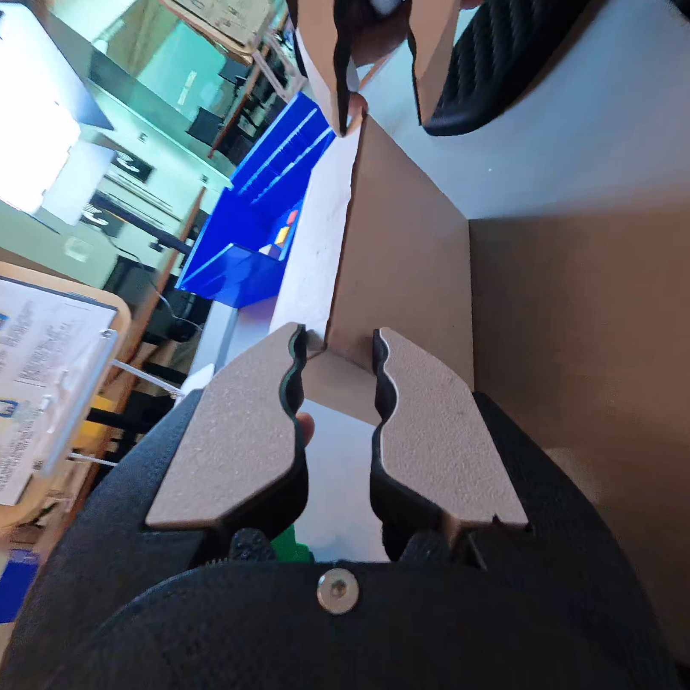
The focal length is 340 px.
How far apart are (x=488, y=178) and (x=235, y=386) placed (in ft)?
0.83

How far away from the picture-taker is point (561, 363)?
166 mm

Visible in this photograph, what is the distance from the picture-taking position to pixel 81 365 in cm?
48.4

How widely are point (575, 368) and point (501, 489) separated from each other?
0.12 m

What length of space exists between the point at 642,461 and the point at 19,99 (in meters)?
0.90

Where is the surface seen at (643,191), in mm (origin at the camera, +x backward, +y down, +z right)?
(-172, -73, 144)

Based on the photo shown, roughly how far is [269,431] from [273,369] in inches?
0.99

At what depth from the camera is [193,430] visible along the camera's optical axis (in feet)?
0.26

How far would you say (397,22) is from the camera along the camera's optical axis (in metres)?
0.24

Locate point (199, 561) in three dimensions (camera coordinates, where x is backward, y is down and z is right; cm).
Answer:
(-5.6, 3.7, -2.5)

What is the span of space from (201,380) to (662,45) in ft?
2.08

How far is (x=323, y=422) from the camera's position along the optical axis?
29.0 centimetres

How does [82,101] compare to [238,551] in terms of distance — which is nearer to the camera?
[238,551]

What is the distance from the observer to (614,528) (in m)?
0.13

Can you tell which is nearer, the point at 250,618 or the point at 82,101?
the point at 250,618

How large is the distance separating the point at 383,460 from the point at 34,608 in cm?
6.1

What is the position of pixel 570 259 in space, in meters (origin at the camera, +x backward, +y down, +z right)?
(-0.185, -0.044, 0.119)

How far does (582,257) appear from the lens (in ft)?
0.59

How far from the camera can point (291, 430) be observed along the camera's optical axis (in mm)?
80

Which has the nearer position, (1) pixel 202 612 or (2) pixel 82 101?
(1) pixel 202 612

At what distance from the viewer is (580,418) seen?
0.15 metres
